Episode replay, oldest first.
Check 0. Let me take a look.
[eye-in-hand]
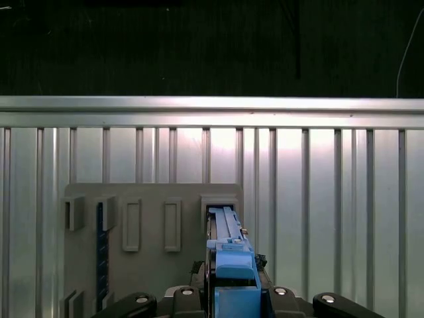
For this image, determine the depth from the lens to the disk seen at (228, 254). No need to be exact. 13 cm.
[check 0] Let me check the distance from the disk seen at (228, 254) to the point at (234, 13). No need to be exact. 120 cm.
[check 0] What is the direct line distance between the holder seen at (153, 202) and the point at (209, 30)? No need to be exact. 102 cm.
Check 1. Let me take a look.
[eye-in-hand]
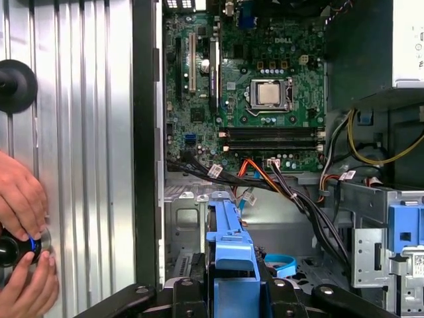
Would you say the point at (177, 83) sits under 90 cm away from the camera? Yes.
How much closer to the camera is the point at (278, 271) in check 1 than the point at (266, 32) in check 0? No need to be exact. 89 cm.
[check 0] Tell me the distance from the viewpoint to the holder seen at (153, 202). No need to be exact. 30 cm.
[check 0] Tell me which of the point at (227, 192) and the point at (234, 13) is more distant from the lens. The point at (234, 13).
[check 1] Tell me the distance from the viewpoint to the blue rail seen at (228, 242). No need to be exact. 13 cm.
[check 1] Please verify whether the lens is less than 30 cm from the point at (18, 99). No.
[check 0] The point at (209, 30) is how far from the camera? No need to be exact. 111 cm.
